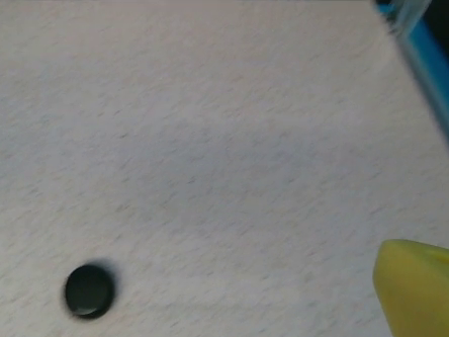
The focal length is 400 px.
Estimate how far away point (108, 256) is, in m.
0.395
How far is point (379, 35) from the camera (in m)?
0.605
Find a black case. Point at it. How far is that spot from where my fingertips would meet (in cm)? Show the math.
Where the fingertips would meet: pixel (177, 260), depth ~ 9.3 cm
Black case: pixel (90, 289), depth ~ 35.8 cm
Forward = object depth - fingertip depth = 35.8 - 9.3 = 26.5 cm
Right of the fingertips ~ -7.5 cm
Down from the fingertips ~ 12.6 cm
Straight-line distance = sqrt(forward**2 + right**2 + down**2) = sqrt(26.5**2 + (-7.5)**2 + 12.6**2) = 30.3 cm
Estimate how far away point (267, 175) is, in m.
0.452
